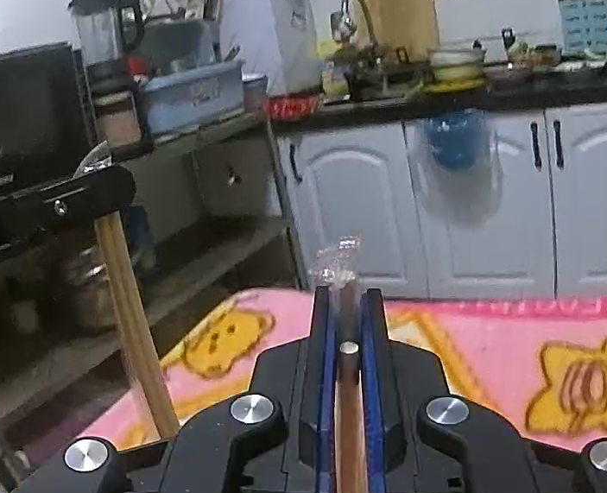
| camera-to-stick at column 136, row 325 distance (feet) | 0.7 |
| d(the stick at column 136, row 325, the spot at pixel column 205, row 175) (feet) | 5.6 |
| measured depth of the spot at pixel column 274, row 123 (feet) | 5.5 |
